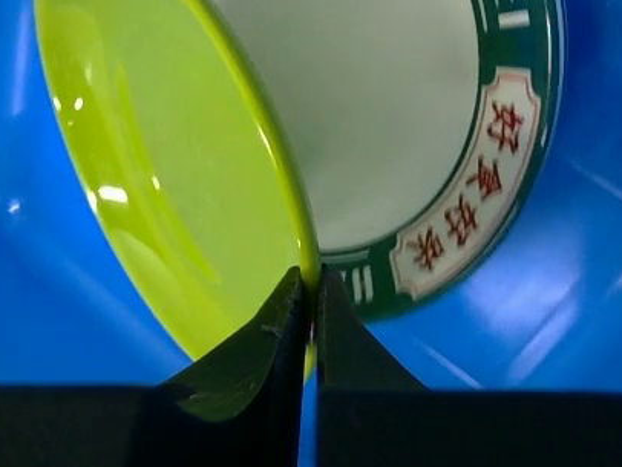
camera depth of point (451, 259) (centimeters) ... 20
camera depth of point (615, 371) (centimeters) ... 21
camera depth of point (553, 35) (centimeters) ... 16
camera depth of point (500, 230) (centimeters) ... 18
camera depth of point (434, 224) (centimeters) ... 20
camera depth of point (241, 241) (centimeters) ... 18
